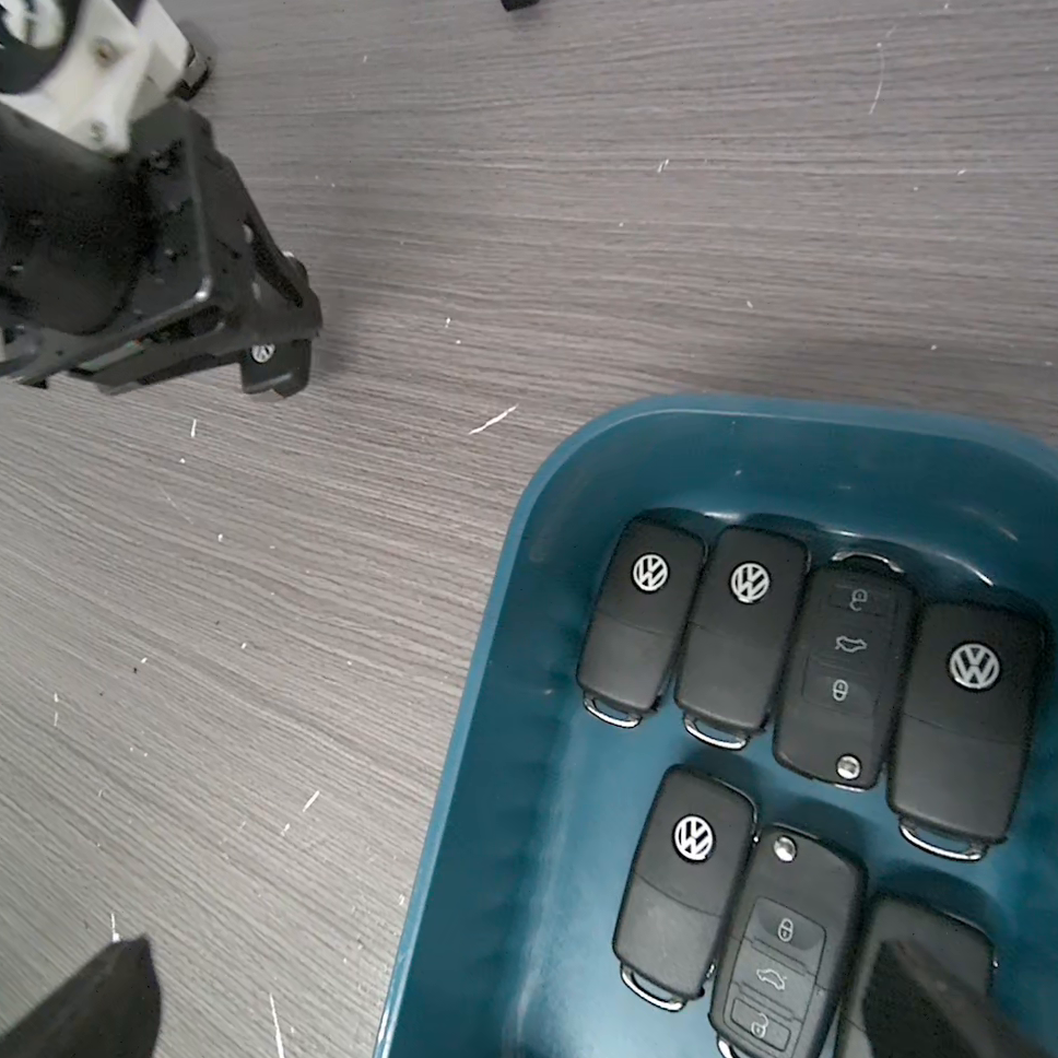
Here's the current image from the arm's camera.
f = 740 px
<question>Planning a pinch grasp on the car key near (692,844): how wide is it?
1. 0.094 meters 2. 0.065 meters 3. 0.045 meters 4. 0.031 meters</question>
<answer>4.</answer>
